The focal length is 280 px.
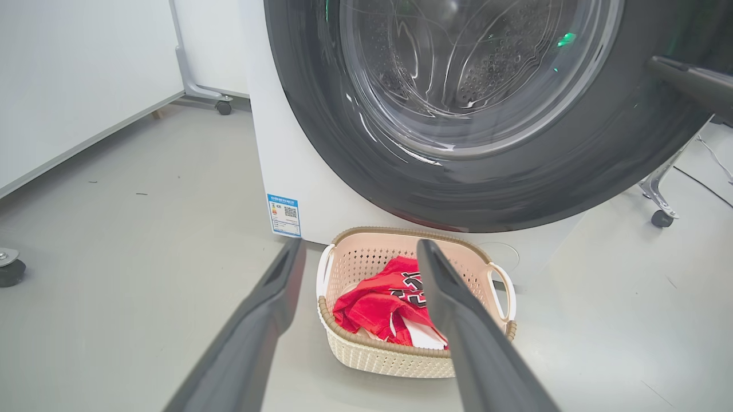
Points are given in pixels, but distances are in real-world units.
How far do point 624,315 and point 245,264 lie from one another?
0.92m

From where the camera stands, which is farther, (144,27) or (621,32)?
(144,27)

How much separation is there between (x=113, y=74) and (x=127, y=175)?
0.34 metres

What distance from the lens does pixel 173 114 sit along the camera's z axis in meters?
1.00

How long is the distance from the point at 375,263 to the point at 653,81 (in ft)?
1.48

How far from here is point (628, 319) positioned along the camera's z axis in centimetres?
67.2

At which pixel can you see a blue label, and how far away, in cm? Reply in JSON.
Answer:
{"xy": [284, 216], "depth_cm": 59.4}

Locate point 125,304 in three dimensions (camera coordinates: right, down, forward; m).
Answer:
(-0.415, 0.149, 0.465)

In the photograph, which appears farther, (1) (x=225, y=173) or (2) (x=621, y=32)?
(1) (x=225, y=173)

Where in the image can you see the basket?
(389, 357)

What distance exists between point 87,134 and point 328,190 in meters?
0.77

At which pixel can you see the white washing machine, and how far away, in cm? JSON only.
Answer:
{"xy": [286, 172], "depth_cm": 51.8}

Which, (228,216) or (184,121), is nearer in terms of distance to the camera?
(228,216)

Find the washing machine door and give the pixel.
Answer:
[601, 160]

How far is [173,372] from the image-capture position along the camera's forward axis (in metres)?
0.41

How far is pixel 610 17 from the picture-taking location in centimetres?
26.9

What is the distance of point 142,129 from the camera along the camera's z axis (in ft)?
2.94

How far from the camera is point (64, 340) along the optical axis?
0.40m

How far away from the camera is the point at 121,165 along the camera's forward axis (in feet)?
2.39

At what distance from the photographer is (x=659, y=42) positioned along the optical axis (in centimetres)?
25.8

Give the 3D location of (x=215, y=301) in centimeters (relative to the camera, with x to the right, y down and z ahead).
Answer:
(-27.7, 15.1, 50.4)
